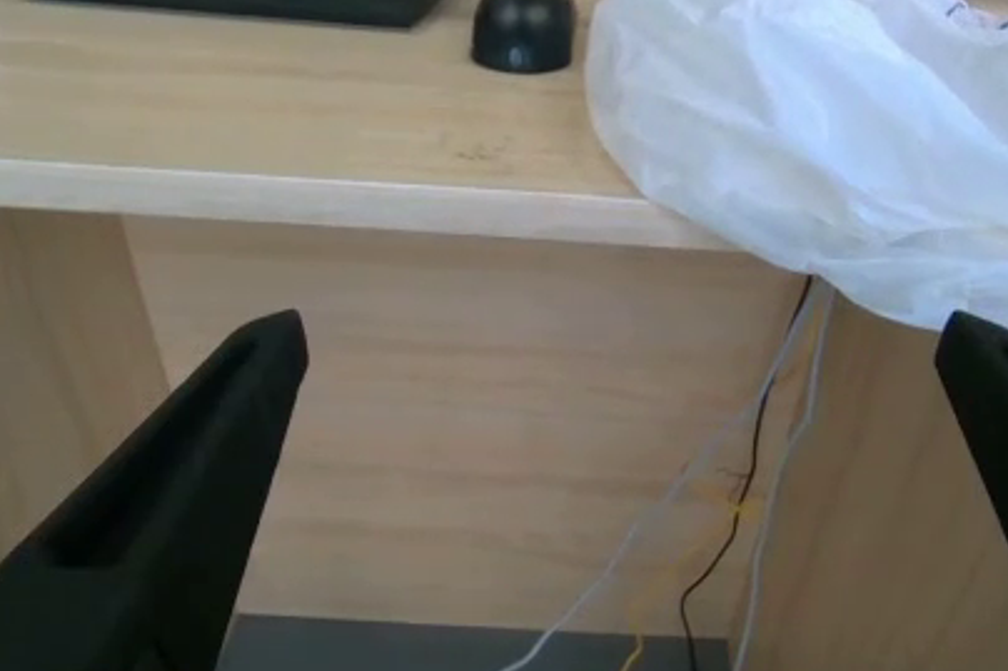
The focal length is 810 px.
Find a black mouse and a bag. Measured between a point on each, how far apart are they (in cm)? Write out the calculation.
Black mouse: pixel (527, 23), depth ≈ 39.5 cm
Bag: pixel (944, 130), depth ≈ 22.4 cm
Difference in the image plane ≈ 16.2 cm
Depth difference = 39.5 − 22.4 = 17.1 cm
Straight-line distance = √(difference in the image plane² + depth difference²) = √(16.2² + 17.1²) = 23.6 cm
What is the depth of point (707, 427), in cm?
92.5
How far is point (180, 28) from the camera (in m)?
0.431
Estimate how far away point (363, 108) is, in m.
0.355
